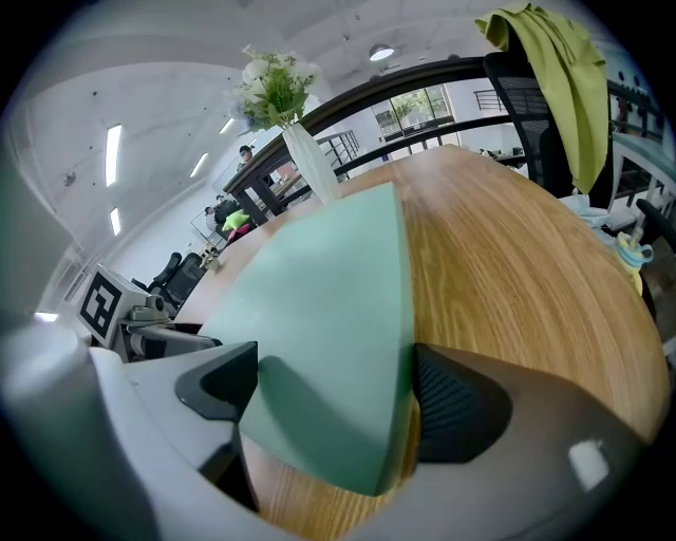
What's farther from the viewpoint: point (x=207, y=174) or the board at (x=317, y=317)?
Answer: point (x=207, y=174)
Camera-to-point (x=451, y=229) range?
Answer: 16 cm
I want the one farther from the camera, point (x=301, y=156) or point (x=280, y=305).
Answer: point (x=301, y=156)
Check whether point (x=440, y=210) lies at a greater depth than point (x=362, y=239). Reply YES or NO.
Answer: YES
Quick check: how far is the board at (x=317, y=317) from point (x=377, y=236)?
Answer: 8 cm
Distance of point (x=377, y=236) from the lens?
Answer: 12 cm
